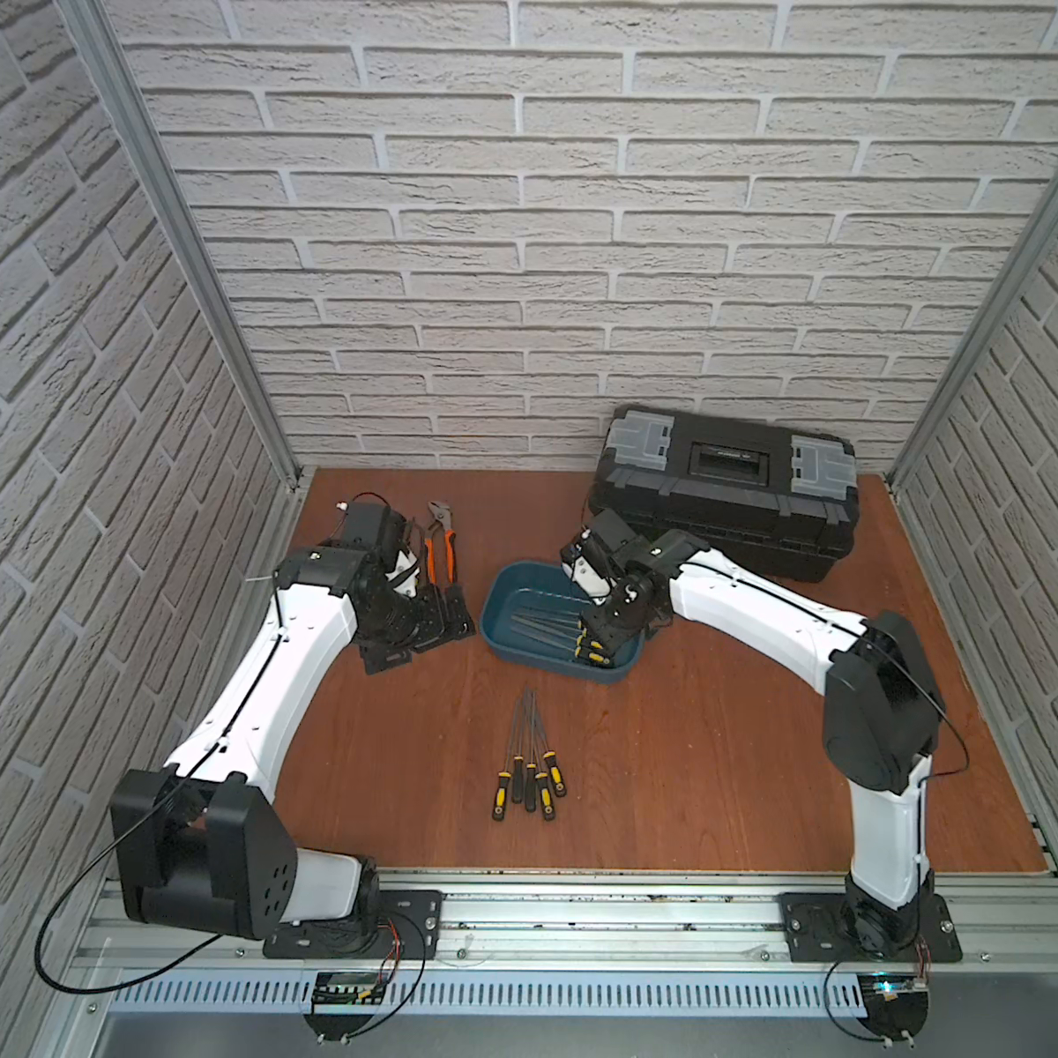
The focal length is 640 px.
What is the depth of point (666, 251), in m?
0.938
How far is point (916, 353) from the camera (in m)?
1.065
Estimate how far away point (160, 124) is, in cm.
80.7
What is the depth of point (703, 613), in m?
0.624
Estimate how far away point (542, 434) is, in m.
1.204
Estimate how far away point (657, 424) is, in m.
1.061
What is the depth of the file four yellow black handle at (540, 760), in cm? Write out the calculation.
Endpoints: (530, 700), (550, 819)
Real size ≈ 16.2 cm
Size in the image = √((550 − 530)² + (819 − 700)²) = 121 px
Depth = focal length × real size ÷ size in the image = 640 × 16.2 ÷ 121 = 85.7 cm
